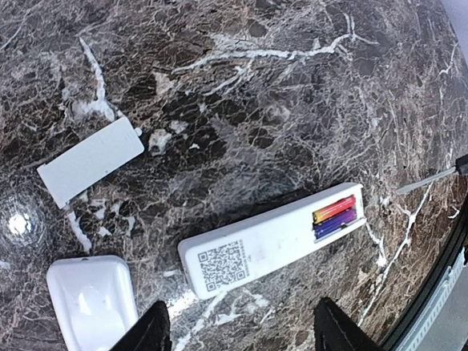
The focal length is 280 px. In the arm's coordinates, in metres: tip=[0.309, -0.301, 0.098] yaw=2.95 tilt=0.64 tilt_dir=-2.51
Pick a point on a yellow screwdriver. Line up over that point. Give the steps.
Yellow screwdriver: at (466, 166)
Going straight down, the gripper lands at: (194, 268)
Gap right in the picture ≈ 0.148 m
Gap up in the picture ≈ 0.053 m
Picture right, in the arm's axes = (cos(yaw), sin(yaw)) = (cos(2.95), sin(2.95)) = (-0.982, 0.190)
Picture up, in the arm's axes = (-sin(yaw), cos(yaw)) = (-0.190, -0.982)
Move = gap right · picture right + gap up · picture up = 0.148 · (-0.982, 0.190) + 0.053 · (-0.190, -0.982) = (-0.155, -0.024) m
Target = tip + move = (0.309, -0.301) + (-0.155, -0.024) = (0.154, -0.325) m
Distance to move = √((-0.155)² + (-0.024)²) = 0.157 m
Lined up already (within 0.02 m)? 0.157 ≥ 0.02, so no
